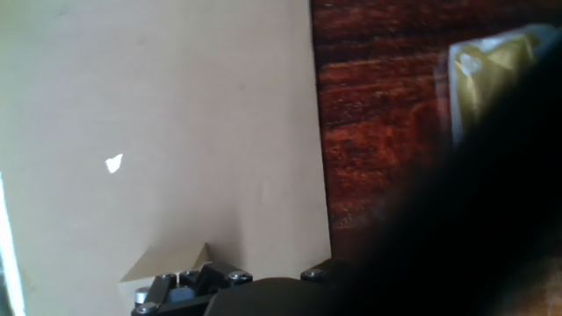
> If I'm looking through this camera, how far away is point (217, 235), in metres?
0.367 metres.
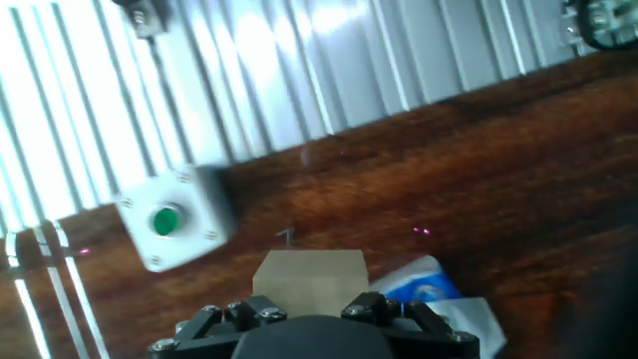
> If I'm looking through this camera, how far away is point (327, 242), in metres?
0.453 metres.
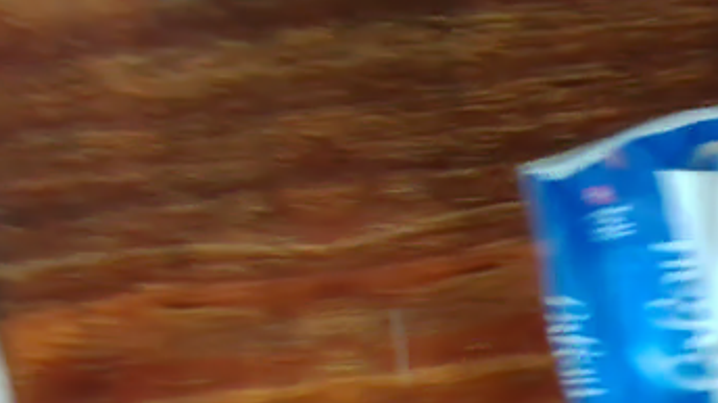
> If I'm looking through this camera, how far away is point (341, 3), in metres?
0.404 metres.
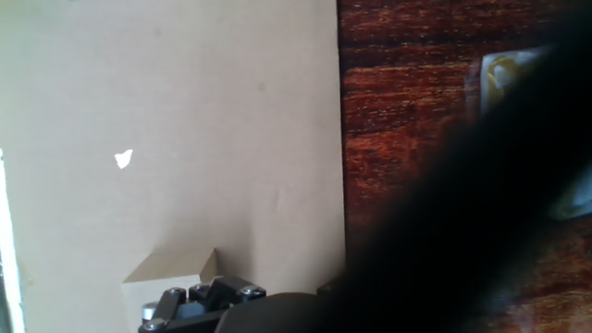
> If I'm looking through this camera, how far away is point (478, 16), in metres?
0.355 metres.
